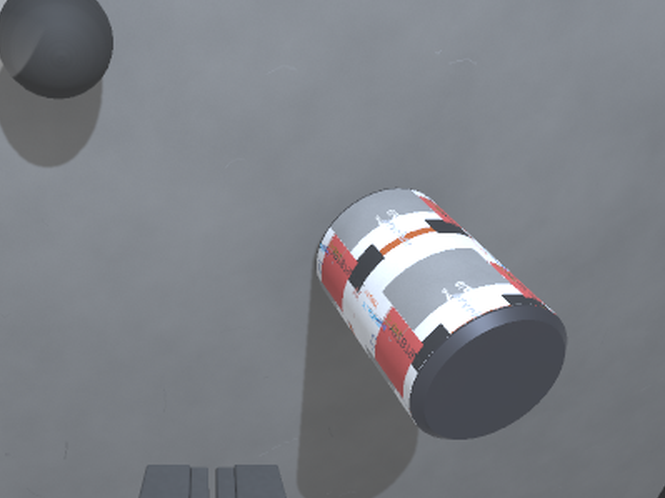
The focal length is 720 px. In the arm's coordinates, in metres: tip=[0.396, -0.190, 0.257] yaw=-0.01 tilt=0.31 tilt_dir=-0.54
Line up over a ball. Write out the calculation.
Ball: at (54, 39)
Where the gripper would land: (59, 44)
Error right in the picture ~ -0.001 m
Error up in the picture ~ 0.002 m
Picture right, in the arm's axes = (cos(yaw), sin(yaw)) = (cos(-0.01), sin(-0.01)) = (1.000, -0.010)
Picture up, in the arm's axes = (-sin(yaw), cos(yaw)) = (0.010, 1.000)
Move = error right * picture right + error up * picture up = -0.001 * (1.000, -0.010) + 0.002 * (0.010, 1.000) = (-0.001, 0.002) m
Goal = tip + move = (0.396, -0.190) + (-0.001, 0.002) = (0.395, -0.188) m
Length of the move = sqrt((-0.001)**2 + 0.002**2) = 0.002 m
Already lined up (within 0.02 m)? 0.002 < 0.02, so yes
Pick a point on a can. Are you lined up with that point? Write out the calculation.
Can: at (439, 315)
Where the gripper would land: (59, 44)
Error right in the picture ~ 0.135 m
Error up in the picture ~ -0.103 m
Picture right, in the arm's axes = (cos(yaw), sin(yaw)) = (cos(-0.01), sin(-0.01)) = (1.000, -0.010)
Picture up, in the arm's axes = (-sin(yaw), cos(yaw)) = (0.010, 1.000)
Move = error right * picture right + error up * picture up = 0.135 * (1.000, -0.010) + (-0.103) * (0.010, 1.000) = (0.134, -0.104) m
Goal = tip + move = (0.396, -0.190) + (0.134, -0.104) = (0.530, -0.294) m
Length of the move = sqrt(0.134**2 + (-0.104)**2) = 0.170 m
Lined up (within 0.02 m)? 0.170 >= 0.02, so no
